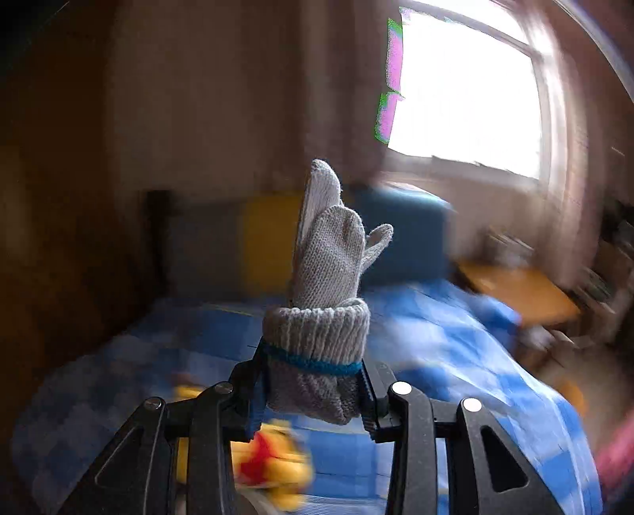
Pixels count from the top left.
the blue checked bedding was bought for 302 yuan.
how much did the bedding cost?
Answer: the bedding cost 302 yuan.
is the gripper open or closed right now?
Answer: closed around something
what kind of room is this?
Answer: it looks like a bedroom, with a bed and a bright window.
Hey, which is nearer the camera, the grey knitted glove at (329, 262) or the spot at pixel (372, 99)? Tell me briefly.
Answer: The grey knitted glove at (329, 262) is nearer.
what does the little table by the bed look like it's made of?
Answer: wood, by the look of it
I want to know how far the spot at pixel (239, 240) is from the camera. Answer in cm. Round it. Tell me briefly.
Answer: Roughly 86 cm from the viewpoint.
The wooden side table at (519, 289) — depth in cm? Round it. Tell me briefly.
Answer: Roughly 78 cm from the viewpoint.
